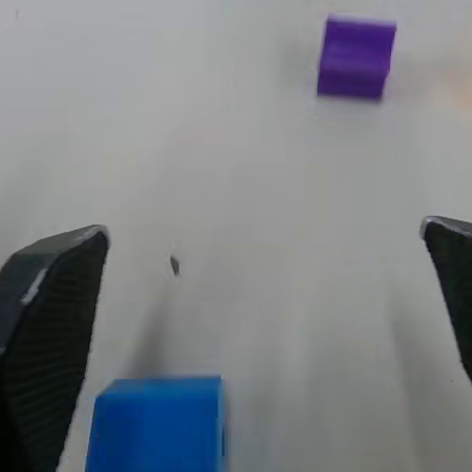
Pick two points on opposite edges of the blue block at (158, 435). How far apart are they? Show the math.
Real size ≈ 3.1 cm
Opposite edges: (89, 435), (226, 435)
Size in pixels = 226 − 89 = 137 px
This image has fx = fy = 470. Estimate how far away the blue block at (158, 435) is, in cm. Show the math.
Depth = focal length × real size ÷ size in pixels = 470 × 3.1 ÷ 137 = 10.6 cm
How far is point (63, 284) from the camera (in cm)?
7.6
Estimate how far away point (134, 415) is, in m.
0.110
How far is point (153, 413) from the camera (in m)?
0.110
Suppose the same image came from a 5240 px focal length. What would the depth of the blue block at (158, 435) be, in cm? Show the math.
Depth = focal length × real size ÷ size in pixels = 5240 × 3.1 ÷ 137 = 118.6 cm
